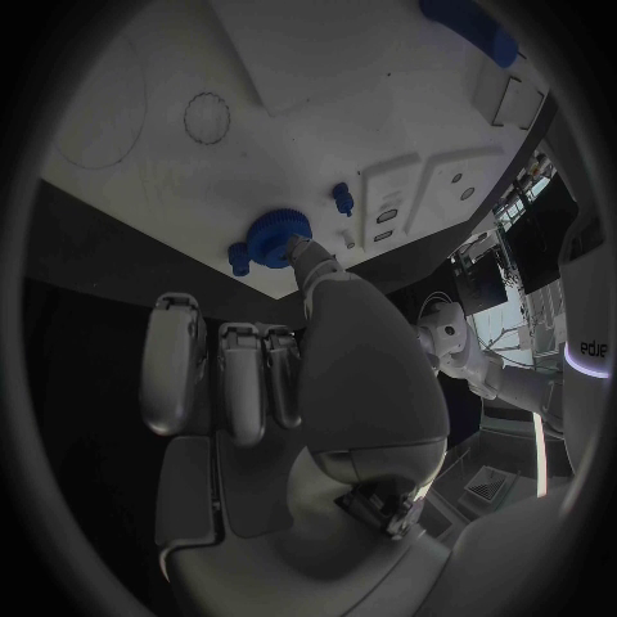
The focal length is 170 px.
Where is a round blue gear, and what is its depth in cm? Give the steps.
Position in the image: (269, 237)
Edges: (256, 261), (297, 212)
Size in the image = sqrt((297 - 256)^2 + (261 - 212)^2) = 64 px
Actual size: about 5.0 cm
Distance from the camera = focal length * actual size / size in the image = 170 * 5.0 / 64 = 13.3 cm
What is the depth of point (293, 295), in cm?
31.8
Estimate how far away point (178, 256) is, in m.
0.131
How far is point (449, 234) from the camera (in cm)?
26.6
